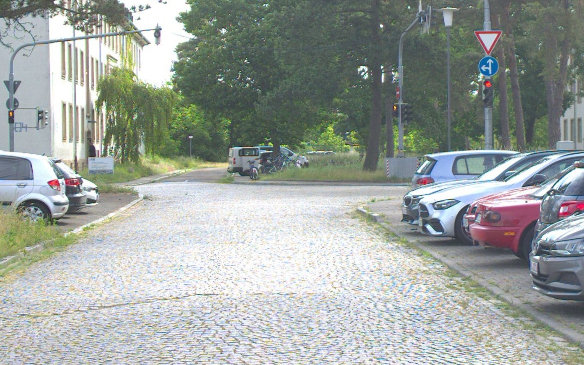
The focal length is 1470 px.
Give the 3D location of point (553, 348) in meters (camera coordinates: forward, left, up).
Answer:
(11.86, -2.11, -1.33)

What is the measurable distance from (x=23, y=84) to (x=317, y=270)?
5093 centimetres

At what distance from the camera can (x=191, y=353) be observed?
35.8 ft

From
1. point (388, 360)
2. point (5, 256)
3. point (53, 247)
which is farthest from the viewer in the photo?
point (53, 247)

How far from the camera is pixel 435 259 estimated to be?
21138mm

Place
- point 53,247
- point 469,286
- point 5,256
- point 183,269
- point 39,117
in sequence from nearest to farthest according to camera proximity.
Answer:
point 469,286 → point 183,269 → point 5,256 → point 53,247 → point 39,117

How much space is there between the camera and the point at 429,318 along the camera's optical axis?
1339cm

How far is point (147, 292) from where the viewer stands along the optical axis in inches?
620

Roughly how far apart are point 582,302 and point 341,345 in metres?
3.10

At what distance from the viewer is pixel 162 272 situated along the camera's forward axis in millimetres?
17911

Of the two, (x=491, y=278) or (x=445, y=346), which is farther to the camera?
(x=491, y=278)

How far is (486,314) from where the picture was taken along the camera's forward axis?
13969mm

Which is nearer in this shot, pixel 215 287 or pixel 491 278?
pixel 215 287

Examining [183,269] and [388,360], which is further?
[183,269]

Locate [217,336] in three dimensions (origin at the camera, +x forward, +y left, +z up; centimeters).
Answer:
(1170, 59, -122)

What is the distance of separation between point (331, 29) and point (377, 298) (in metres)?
55.6

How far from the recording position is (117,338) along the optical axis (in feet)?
38.8

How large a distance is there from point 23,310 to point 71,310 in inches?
20.3

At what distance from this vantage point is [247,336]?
11.7 m

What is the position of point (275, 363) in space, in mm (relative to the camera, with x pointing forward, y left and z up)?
(10246, 117, -1251)

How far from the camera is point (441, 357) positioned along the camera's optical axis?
11.0 m

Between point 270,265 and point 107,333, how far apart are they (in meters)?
6.83

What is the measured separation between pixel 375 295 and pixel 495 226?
415 cm
